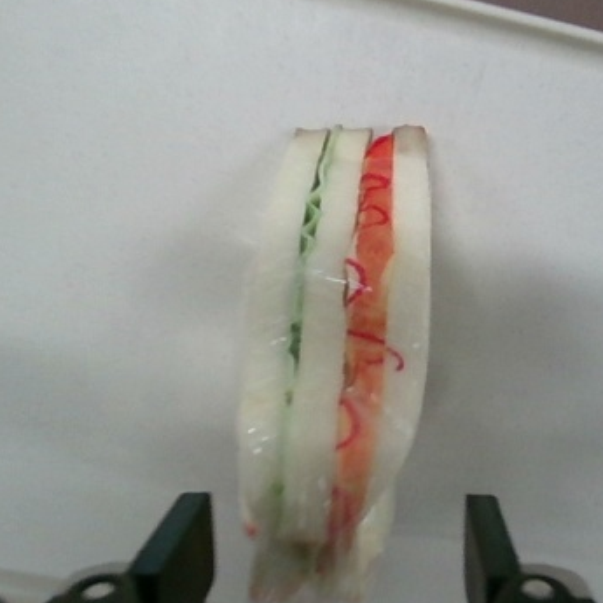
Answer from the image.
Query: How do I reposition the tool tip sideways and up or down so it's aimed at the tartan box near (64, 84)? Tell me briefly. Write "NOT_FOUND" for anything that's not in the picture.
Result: NOT_FOUND
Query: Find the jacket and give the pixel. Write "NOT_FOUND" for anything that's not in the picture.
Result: NOT_FOUND
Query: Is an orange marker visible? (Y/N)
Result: N
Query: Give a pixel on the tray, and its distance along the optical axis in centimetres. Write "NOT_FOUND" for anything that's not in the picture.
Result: (41, 224), 23.9 cm
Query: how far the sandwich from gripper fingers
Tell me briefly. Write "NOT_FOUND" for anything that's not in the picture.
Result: Looks like 4.5 cm.
